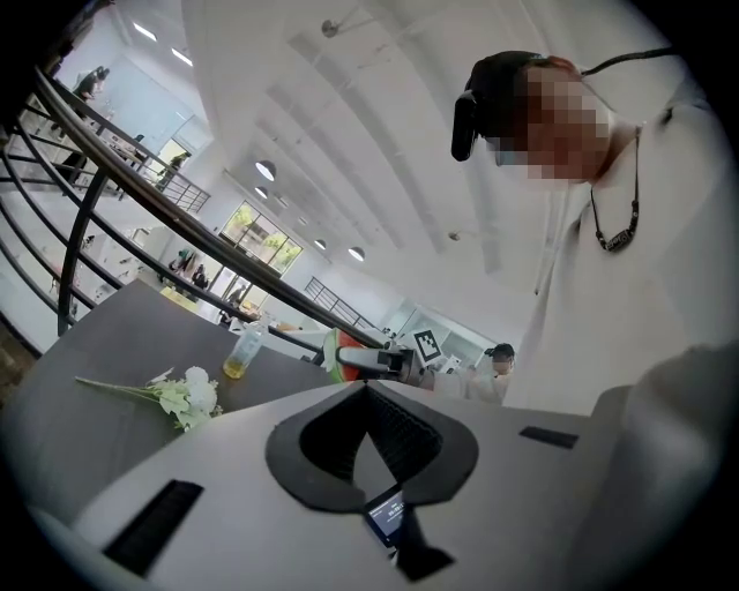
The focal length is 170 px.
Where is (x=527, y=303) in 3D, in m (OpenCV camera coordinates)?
(3.050, 0.149, 2.637)

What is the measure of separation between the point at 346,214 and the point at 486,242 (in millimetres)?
3982

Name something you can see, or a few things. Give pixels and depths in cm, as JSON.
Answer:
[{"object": "watermelon", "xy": [334, 343], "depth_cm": 24.9}]

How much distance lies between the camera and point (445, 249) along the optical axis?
13.379ft

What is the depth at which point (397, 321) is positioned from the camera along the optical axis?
521.8 centimetres

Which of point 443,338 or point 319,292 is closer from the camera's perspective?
point 443,338

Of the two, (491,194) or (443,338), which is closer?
(491,194)

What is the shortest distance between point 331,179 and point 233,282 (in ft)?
17.68

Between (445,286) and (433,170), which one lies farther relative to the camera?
(445,286)

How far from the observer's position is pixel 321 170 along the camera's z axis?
382.5cm

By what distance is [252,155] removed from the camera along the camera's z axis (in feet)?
13.29

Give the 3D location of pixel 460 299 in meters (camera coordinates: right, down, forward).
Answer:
(2.085, 0.097, 3.623)

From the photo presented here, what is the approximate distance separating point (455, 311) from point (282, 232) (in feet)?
22.37

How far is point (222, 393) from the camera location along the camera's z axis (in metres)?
0.33

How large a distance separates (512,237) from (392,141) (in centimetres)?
258.1

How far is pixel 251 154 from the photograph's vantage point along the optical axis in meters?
4.00

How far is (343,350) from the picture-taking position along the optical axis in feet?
0.79

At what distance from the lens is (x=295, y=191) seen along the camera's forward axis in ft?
17.35
